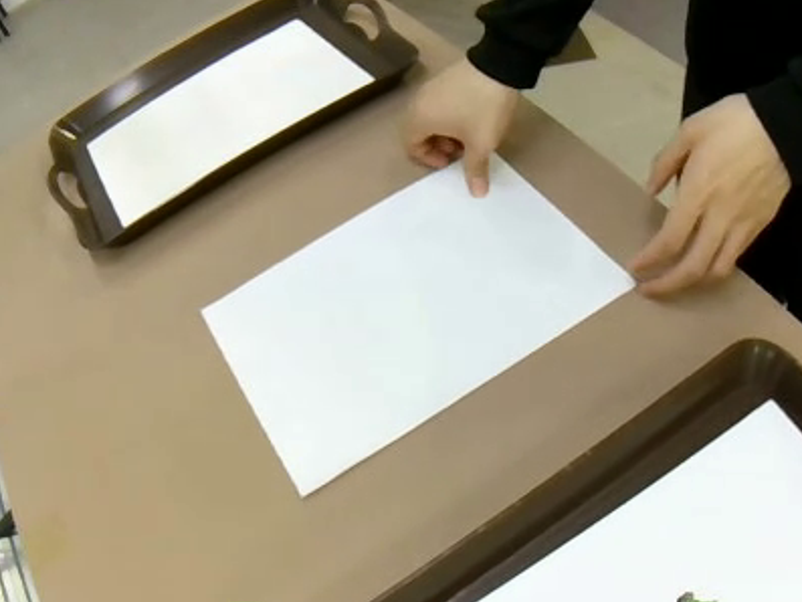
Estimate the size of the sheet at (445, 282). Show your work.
Actual span ≈ 29.2 cm
Endpoints: (251, 404), (558, 212)
Span in pixels = √((558 − 251)² + (404 − 212)²) = 362 px
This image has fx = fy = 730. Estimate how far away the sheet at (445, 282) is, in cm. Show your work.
Depth = focal length × actual span ÷ span in pixels = 730 × 29.2 ÷ 362 = 58.9 cm
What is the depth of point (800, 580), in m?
0.416
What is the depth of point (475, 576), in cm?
44.6
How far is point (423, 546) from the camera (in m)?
0.470
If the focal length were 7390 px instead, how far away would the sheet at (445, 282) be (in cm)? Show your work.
Depth = focal length × actual span ÷ span in pixels = 7390 × 29.2 ÷ 362 = 596.1 cm
